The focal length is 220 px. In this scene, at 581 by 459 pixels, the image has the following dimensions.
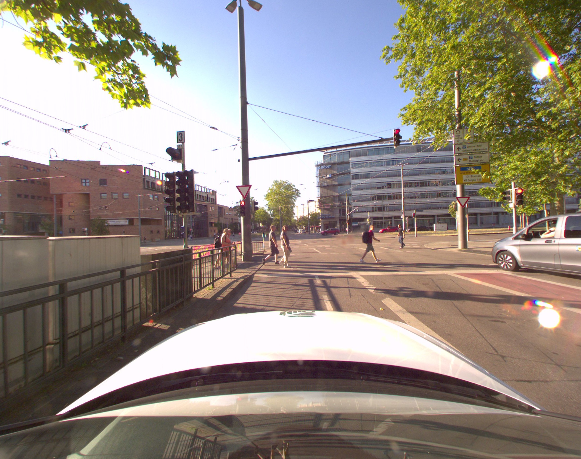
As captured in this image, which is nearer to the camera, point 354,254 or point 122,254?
point 122,254

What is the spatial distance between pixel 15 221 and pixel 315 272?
83.9 meters

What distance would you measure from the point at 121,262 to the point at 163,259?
635 millimetres

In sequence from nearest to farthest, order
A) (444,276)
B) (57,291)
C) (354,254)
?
(57,291) → (444,276) → (354,254)

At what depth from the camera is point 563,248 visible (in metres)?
5.76

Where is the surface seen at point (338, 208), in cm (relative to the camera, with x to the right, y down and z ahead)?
(1331, -583, 6649)

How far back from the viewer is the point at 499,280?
607cm

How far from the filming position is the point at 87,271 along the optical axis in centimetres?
259

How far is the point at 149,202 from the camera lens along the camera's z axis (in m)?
59.5

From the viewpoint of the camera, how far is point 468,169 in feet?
45.4

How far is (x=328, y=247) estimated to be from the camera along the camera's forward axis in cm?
1841

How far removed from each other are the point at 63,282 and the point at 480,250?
55.7ft

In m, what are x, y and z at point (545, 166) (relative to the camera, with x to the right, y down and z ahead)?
(15.10, -3.65, 13.06)

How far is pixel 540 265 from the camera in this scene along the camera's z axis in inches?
254

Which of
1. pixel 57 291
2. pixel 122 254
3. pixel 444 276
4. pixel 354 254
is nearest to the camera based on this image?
pixel 57 291

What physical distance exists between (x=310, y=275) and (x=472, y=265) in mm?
6601

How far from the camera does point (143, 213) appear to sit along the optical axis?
188 ft

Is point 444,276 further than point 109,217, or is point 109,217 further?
point 109,217

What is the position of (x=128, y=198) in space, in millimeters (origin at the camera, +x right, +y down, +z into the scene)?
(-43026, -7729, 56478)

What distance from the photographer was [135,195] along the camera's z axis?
5675 centimetres

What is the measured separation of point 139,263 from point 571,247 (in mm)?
9680

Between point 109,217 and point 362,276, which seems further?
point 109,217

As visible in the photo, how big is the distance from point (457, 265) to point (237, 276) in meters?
8.46
